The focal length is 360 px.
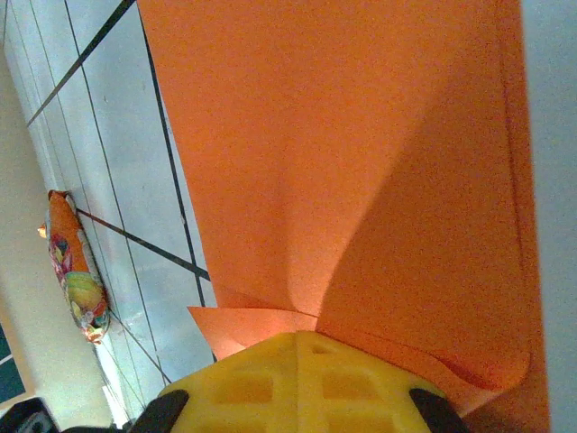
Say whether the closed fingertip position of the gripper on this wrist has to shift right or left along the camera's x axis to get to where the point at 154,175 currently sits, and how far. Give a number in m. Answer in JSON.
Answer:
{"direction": "left", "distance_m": 0.058}

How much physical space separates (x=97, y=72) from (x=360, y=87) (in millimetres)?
163

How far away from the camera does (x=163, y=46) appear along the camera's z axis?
111 mm

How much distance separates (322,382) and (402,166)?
4.3cm

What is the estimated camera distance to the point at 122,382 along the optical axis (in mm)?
444

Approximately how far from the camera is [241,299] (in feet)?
0.370

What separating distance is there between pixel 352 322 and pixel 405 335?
0.013m

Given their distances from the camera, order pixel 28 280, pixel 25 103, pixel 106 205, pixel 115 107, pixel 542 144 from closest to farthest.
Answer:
pixel 542 144, pixel 115 107, pixel 106 205, pixel 25 103, pixel 28 280

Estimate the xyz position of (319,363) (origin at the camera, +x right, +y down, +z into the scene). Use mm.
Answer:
(6, 29, 72)

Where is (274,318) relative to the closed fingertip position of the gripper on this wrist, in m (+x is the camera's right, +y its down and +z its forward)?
(-0.006, -0.007, 0.006)

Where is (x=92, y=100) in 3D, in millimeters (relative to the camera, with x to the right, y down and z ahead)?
(-108, -66, 195)

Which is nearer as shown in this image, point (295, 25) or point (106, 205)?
point (295, 25)

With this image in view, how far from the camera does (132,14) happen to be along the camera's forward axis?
0.125 meters

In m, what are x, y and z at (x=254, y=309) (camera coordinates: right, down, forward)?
(-0.010, 0.026, 0.102)

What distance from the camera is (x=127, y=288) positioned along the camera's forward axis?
25.9cm

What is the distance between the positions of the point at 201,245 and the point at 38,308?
61.6cm

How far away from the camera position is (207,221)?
0.119 m

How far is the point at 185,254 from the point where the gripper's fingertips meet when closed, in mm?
73

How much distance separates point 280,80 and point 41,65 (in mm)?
314

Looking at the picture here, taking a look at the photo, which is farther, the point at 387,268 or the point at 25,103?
the point at 25,103

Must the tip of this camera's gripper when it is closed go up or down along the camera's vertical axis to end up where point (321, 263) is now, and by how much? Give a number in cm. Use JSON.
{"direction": "up", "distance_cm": 2.4}

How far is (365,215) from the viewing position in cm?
6.8

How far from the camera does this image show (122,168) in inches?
7.31

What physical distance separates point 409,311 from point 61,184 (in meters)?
0.421

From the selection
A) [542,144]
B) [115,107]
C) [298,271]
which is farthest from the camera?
[115,107]

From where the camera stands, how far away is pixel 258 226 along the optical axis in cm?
9.8

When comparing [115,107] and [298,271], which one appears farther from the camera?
[115,107]
